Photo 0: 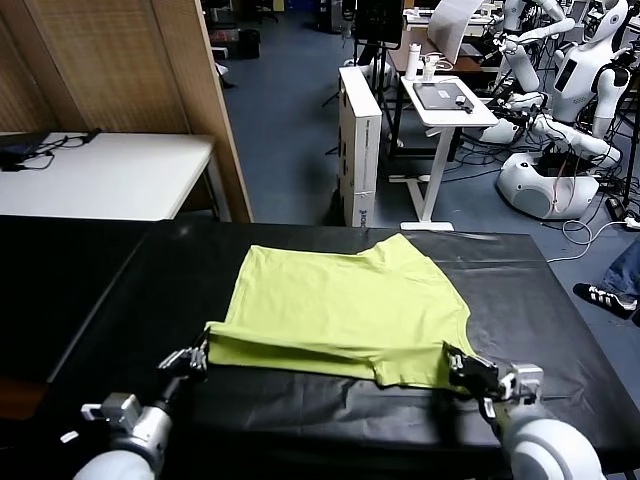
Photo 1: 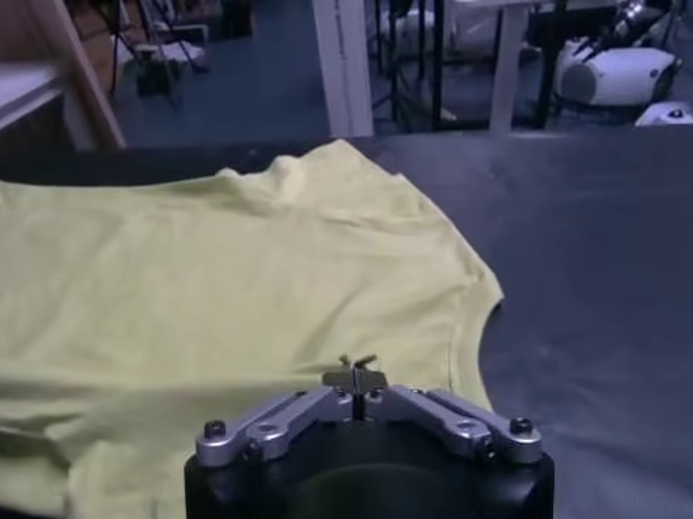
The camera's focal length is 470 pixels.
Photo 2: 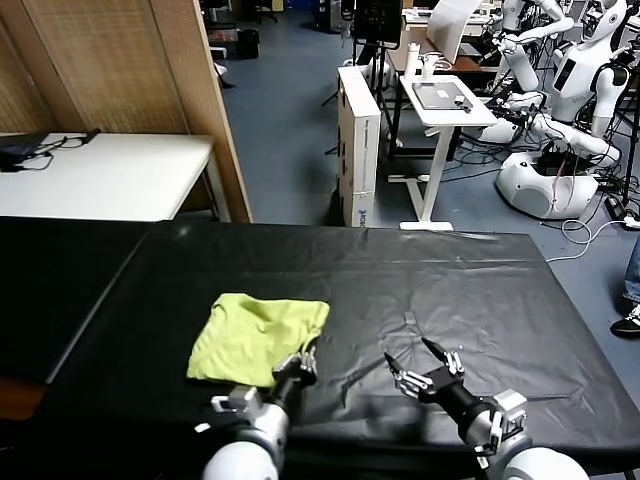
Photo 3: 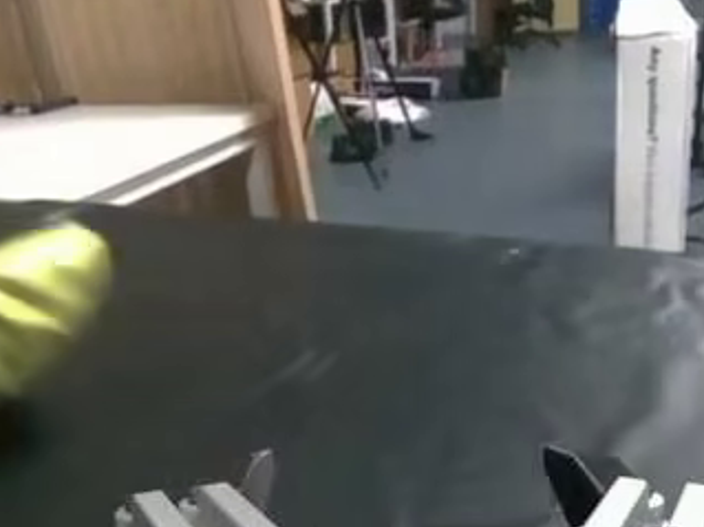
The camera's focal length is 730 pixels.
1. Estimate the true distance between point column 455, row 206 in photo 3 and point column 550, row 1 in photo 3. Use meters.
About 3.84 meters
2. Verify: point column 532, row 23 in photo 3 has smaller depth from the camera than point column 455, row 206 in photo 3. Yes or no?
No
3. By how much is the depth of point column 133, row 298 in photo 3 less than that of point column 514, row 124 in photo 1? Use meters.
1.77 meters
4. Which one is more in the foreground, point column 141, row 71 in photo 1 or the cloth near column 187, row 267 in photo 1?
The cloth near column 187, row 267 in photo 1
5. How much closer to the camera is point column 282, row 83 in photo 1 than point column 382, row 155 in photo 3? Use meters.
0.68 meters
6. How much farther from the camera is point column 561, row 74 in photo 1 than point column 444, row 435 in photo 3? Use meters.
2.10 meters
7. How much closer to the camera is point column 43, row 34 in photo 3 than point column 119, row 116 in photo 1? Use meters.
1.43 meters
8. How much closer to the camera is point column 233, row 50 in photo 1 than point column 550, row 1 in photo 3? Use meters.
1.91 meters
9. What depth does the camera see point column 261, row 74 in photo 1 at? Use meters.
About 3.69 meters
